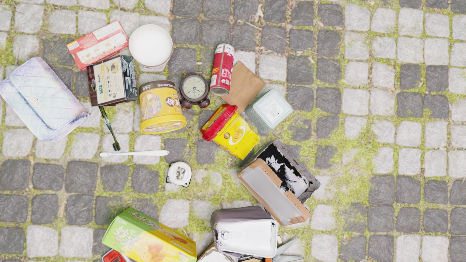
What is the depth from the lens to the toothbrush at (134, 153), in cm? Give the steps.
Edges: (99, 153), (169, 153)
Real size across the line of sight ≈ 18.7 cm
Size in the image = 169 − 99 = 70 px
Focal length ≈ 330 px
Distance from the camera = focal length × real size / size in the image = 330 × 18.7 / 70 = 88.2 cm
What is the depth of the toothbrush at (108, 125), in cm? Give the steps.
Edges: (101, 106), (118, 150)
Real size across the line of sight ≈ 12.7 cm
Size in the image = √((118 − 101)² + (150 − 106)²) = 47 px
Distance from the camera = focal length × real size / size in the image = 330 × 12.7 / 47 = 89.2 cm
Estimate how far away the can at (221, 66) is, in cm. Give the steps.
Edges: (226, 43), (218, 95)
Real size across the line of sight ≈ 14.2 cm
Size in the image = √((226 − 218)² + (95 − 43)²) = 53 px
Distance from the camera = focal length × real size / size in the image = 330 × 14.2 / 53 = 88.4 cm
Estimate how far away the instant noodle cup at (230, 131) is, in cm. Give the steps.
Edges: (211, 115), (252, 149)
Real size across the line of sight ≈ 13.9 cm
Size in the image = √((252 − 211)² + (149 − 115)²) = 53 px
Distance from the camera = focal length × real size / size in the image = 330 × 13.9 / 53 = 86.5 cm
